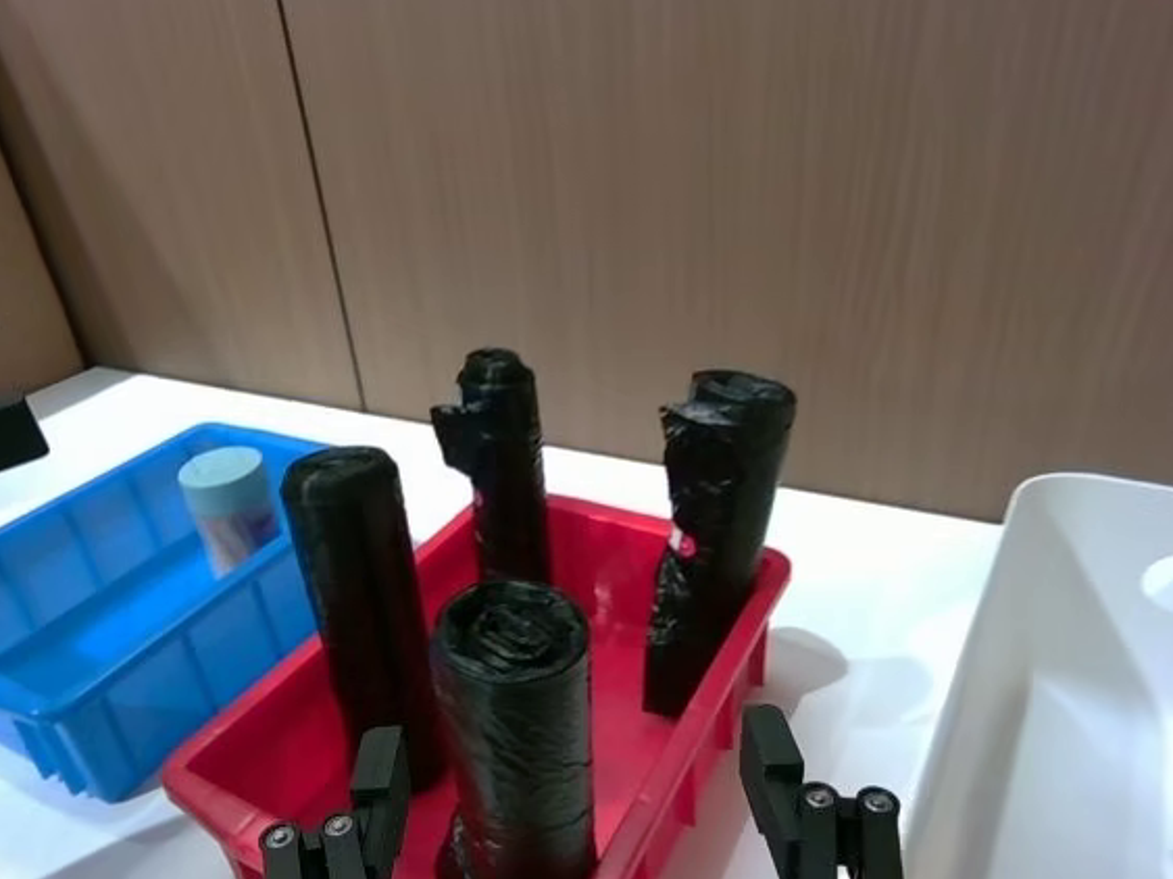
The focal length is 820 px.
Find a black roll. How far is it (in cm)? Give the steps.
Position in the image: (338, 492)
Edge pixels: (319, 628), (419, 609)
Size in pixels = sqrt((419 - 319)^2 + (628 - 609)^2) = 102 px
Actual size ≈ 4.0 cm
Depth = focal length * actual size / size in pixels = 820 * 4.0 / 102 = 32.2 cm
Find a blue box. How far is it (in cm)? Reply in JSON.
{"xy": [80, 638], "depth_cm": 48.6}
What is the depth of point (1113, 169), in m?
0.415
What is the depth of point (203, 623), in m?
0.403
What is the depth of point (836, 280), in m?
0.505
